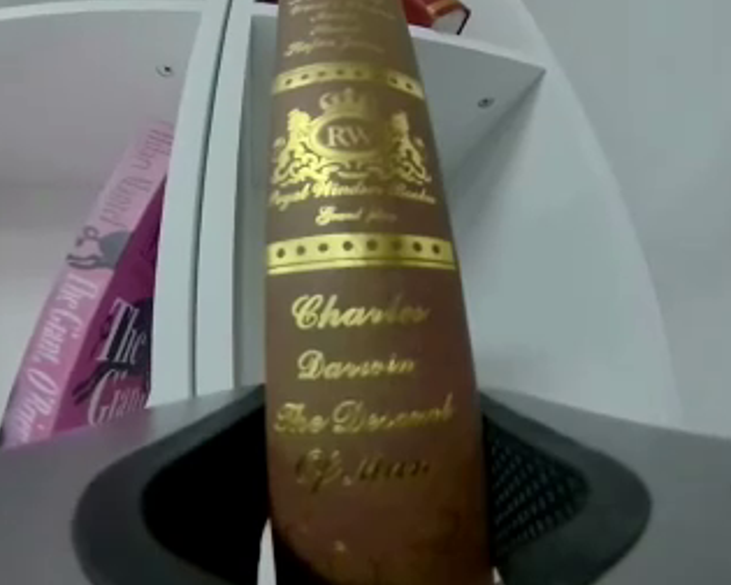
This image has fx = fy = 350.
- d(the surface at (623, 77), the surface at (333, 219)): 67 centimetres
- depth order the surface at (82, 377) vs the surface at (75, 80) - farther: the surface at (75, 80)
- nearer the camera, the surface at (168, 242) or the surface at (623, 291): the surface at (168, 242)
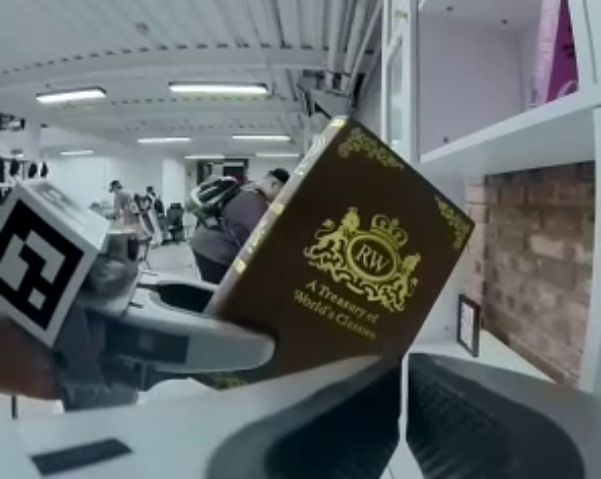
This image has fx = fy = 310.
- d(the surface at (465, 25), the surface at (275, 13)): 262 centimetres
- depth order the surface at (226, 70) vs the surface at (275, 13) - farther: the surface at (226, 70)
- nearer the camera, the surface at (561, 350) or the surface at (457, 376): the surface at (457, 376)
